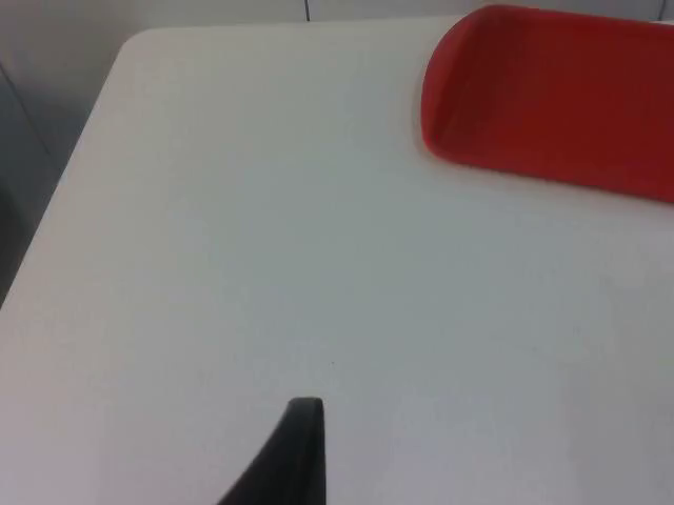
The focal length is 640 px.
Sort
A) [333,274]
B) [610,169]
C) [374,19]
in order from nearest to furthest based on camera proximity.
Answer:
[333,274] < [610,169] < [374,19]

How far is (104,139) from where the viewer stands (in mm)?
638

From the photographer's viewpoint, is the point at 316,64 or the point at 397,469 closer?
the point at 397,469

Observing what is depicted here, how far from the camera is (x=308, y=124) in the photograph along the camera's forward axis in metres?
0.634

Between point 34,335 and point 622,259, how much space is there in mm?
452

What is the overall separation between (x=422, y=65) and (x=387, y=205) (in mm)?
209

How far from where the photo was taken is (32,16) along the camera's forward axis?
2.485 ft

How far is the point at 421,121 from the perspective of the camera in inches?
23.14

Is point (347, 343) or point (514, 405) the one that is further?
point (347, 343)

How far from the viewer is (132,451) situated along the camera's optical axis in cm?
42.7

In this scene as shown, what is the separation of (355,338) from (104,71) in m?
0.544

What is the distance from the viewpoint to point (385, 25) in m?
0.737

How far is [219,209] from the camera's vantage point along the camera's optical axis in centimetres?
56.5

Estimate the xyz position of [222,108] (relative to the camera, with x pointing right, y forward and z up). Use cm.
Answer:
(-12.0, 65.8, 15.8)

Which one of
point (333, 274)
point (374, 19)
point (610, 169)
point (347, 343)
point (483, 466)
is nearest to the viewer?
point (483, 466)

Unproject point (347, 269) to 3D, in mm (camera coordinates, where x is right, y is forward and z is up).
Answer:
(5, 513, -4)

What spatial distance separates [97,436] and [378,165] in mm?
323

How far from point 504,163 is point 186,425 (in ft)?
1.121

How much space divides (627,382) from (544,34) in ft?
1.351

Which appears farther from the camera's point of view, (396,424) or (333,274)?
(333,274)

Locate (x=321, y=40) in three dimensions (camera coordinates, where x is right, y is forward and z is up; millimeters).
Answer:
(-22, 727, 251)

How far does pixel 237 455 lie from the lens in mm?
420

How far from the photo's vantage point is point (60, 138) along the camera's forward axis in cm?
90.0
